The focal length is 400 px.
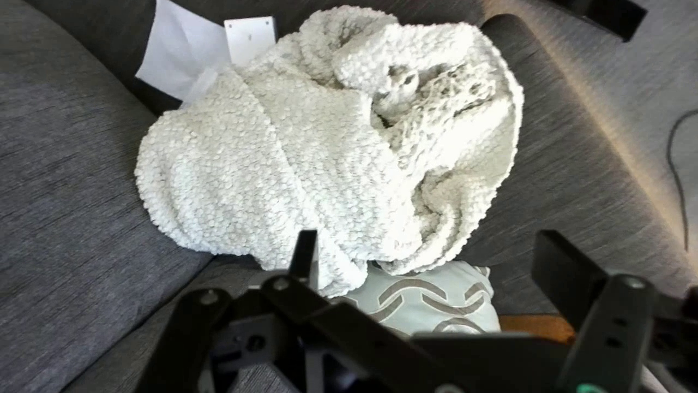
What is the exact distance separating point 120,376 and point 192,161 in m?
0.317

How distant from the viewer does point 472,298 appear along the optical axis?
0.695m

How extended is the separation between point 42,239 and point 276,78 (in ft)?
1.277

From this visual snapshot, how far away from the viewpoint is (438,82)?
0.637 metres

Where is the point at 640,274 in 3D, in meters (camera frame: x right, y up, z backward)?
(0.540, -0.142, -0.745)

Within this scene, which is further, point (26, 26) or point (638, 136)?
point (638, 136)

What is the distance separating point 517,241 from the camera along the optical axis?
76.0 cm

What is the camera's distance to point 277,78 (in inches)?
24.58

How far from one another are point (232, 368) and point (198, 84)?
0.708m

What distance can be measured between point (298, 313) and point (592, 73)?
1.275 meters

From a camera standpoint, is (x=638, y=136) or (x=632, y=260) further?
(x=638, y=136)

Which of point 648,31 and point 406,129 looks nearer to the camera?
point 406,129

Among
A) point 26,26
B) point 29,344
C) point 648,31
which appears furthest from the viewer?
point 648,31

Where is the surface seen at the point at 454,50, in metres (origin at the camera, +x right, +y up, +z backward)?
(0.167, 0.236, -0.642)

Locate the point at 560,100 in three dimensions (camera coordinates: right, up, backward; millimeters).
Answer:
(358, 165, -682)

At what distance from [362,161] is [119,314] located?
1.374ft

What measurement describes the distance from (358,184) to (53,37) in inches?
23.39

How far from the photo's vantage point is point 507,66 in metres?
0.671

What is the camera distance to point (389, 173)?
1.707 feet

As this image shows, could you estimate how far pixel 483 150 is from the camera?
66.0 centimetres

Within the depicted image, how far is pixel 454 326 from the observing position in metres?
0.637

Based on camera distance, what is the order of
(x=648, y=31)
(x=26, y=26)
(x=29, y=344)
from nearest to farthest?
(x=29, y=344) → (x=26, y=26) → (x=648, y=31)

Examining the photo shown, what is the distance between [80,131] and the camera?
598mm
